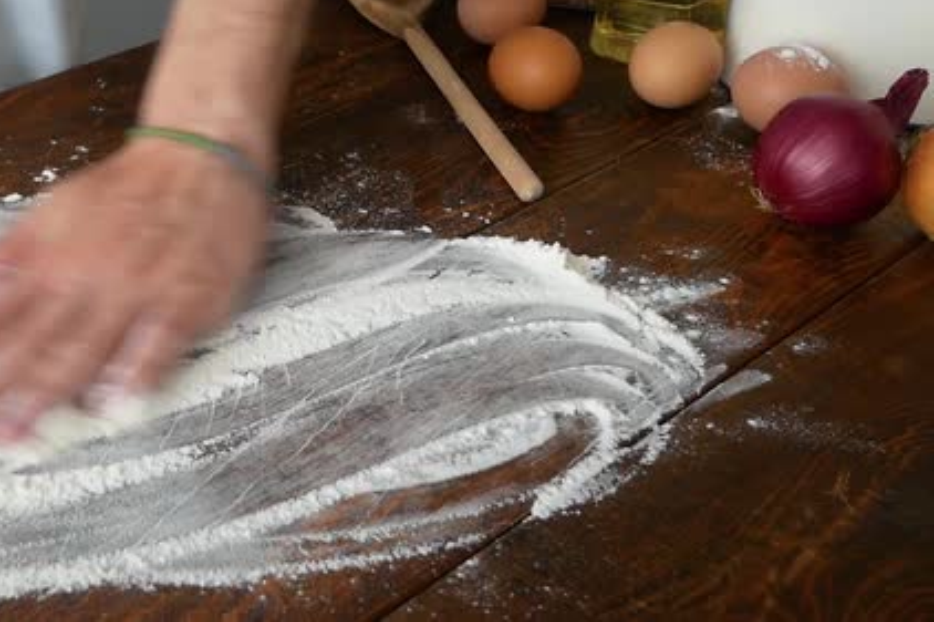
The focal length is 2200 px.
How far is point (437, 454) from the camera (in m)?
0.93
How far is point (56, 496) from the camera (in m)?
0.92
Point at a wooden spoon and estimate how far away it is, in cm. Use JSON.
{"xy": [401, 21], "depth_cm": 124.8}
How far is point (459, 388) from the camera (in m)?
0.97
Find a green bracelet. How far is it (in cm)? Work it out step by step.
Pixel: (211, 149)
Edge pixels: (133, 127), (271, 180)
Apparent size = √((271 − 133)² + (180 − 127)²) = 148 px
Actual size ≈ 6.9 cm
Depth = focal length × actual size / apparent size = 2200 × 6.9 / 148 = 102.6 cm
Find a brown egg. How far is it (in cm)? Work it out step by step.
Pixel: (782, 83)
Edge pixels: (733, 96), (837, 65)
Apparent size = √((837 − 733)² + (96 − 65)²) = 109 px
Actual size ≈ 5.6 cm
Depth = focal length × actual size / apparent size = 2200 × 5.6 / 109 = 113.0 cm
